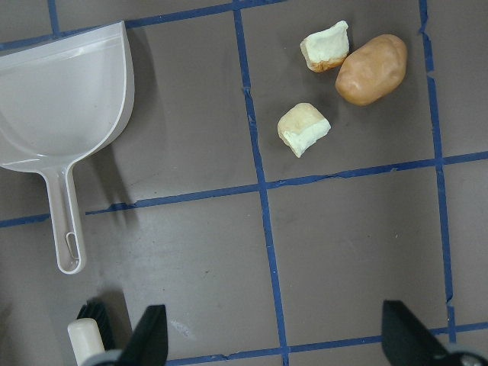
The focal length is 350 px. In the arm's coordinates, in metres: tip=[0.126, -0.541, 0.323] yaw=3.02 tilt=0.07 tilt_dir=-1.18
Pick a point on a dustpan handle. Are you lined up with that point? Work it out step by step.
Dustpan handle: pixel (63, 203)
Spot straight below the gripper: (263, 213)
Offset right in the image ≈ -0.239 m
Offset up in the image ≈ 0.025 m
Image right, in the arm's axes = (cos(yaw), sin(yaw)) = (cos(3.02), sin(3.02)) = (-0.993, 0.121)
Image up, in the arm's axes = (-sin(yaw), cos(yaw)) = (-0.121, -0.993)
Move = offset right · image right + offset up · image up = -0.239 · (-0.993, 0.121) + 0.025 · (-0.121, -0.993) = (0.234, -0.054) m
Target = tip + move = (0.126, -0.541) + (0.234, -0.054) = (0.360, -0.595) m
Distance to move = √(0.234² + (-0.054)²) = 0.240 m
Lined up (within 0.02 m)? 0.240 ≥ 0.02, so no
